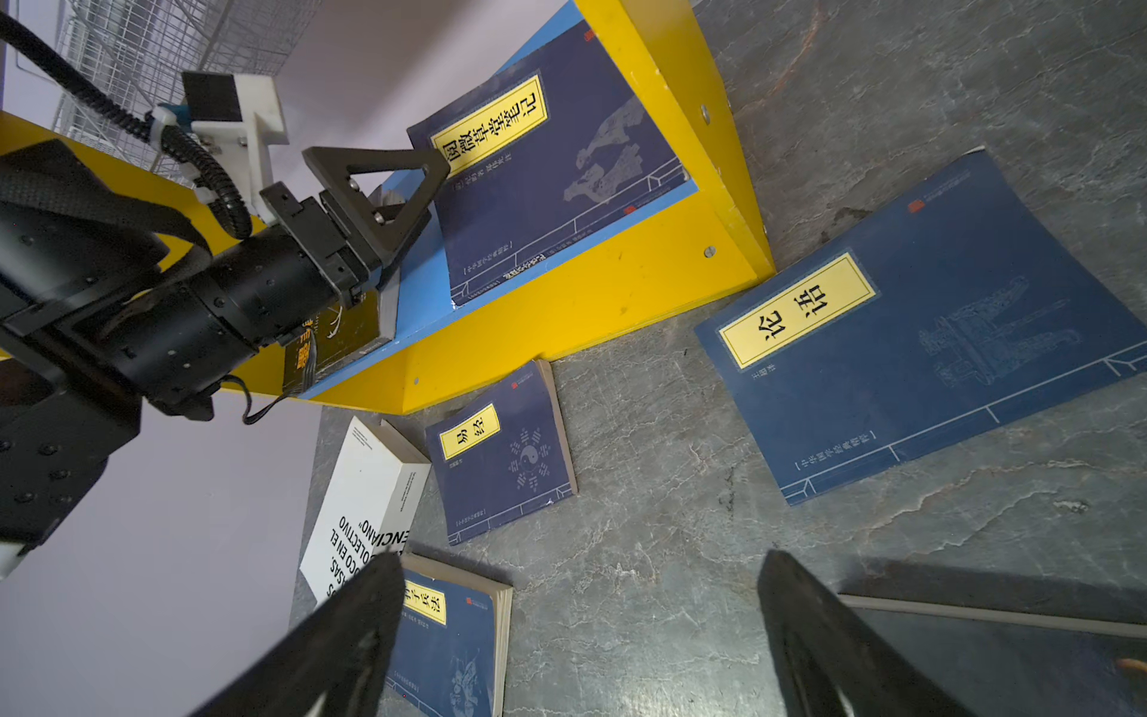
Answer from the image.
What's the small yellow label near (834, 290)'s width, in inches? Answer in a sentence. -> The estimated width of the small yellow label near (834, 290) is 1.2 in.
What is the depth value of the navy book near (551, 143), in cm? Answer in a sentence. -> Relative to the camera, the navy book near (551, 143) sits at a depth of 25.8 cm.
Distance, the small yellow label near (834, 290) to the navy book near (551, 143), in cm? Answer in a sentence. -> In the real scene, the small yellow label near (834, 290) and the navy book near (551, 143) are separated by 20.4 cm, point to point.
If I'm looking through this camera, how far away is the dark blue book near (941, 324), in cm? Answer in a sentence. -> The dark blue book near (941, 324) sits 23.5 cm from the camera.
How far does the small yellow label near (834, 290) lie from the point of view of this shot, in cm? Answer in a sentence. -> The z-distance from the camera to the small yellow label near (834, 290) is 26.3 cm.
